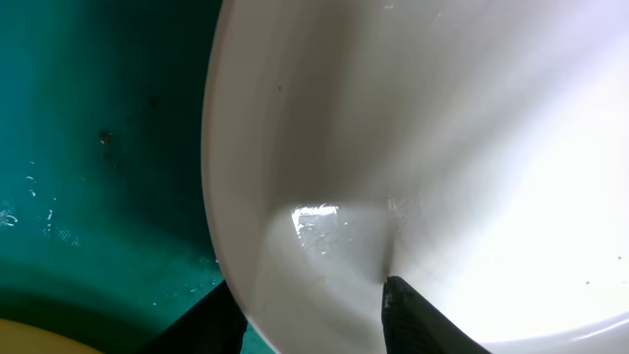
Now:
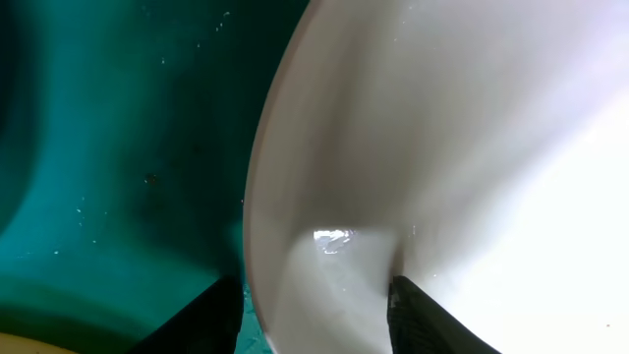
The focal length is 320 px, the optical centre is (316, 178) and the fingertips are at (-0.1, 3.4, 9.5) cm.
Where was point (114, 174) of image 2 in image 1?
[65, 132]
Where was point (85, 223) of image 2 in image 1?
[40, 190]
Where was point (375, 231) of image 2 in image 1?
[359, 202]
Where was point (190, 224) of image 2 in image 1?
[157, 190]
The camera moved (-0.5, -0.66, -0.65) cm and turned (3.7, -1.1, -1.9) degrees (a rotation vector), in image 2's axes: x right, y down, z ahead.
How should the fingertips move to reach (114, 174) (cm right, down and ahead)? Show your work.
In image 1: (65, 132)
Lens distortion: small
With the camera's turn undone = (65, 132) rotated by (-3.7, 1.1, 1.9) degrees = (78, 145)
Disparity in x = 78 − 114 = -36 px
Pixels from centre = 78 − 316 = -238 px
Depth = (focal length × move right − pixels from centre × move ahead) / disparity = (320 × (-0.5) − (-238) × (-0.65)) / (-36) = (-160 − 154.7) / (-36) = -314.7 / (-36) = 8.7 cm
Right of the camera = (x − centre x) × depth / focal length = (114 − 316) × 8.7 / 320 = -5.5 cm
Down from the camera = (y − centre y) × depth / focal length = (174 − 178) × 8.7 / 320 = -0.1 cm
From the fingertips = (right, down, depth) − fingertips = (-5.5, -0.1, 8.7) − (-0.1, 3.4, 9.5) = (-5.4, -3.5, -0.8) cm
Is that point where the fingertips would close? no
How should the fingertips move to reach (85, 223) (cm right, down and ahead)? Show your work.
In image 1: (40, 190)
Lens distortion: small
With the camera's turn undone = (40, 190) rotated by (-3.7, 1.1, 1.9) degrees = (49, 201)
Disparity in x = 49 − 85 = -36 px
Pixels from centre = 49 − 316 = -267 px
Depth = (focal length × move right − pixels from centre × move ahead) / disparity = (320 × (-0.5) − (-267) × (-0.65)) / (-36) = (-160 − 173.55) / (-36) = -333.55 / (-36) = 9.3 cm
Right of the camera = (x − centre x) × depth / focal length = (85 − 316) × 9.3 / 320 = -6.7 cm
Down from the camera = (y − centre y) × depth / focal length = (223 − 178) × 9.3 / 320 = 1.3 cm
From the fingertips = (right, down, depth) − fingertips = (-6.7, 1.3, 9.3) − (-0.1, 3.4, 9.5) = (-6.6, -2.1, -0.2) cm
Is that point where the fingertips would close? no
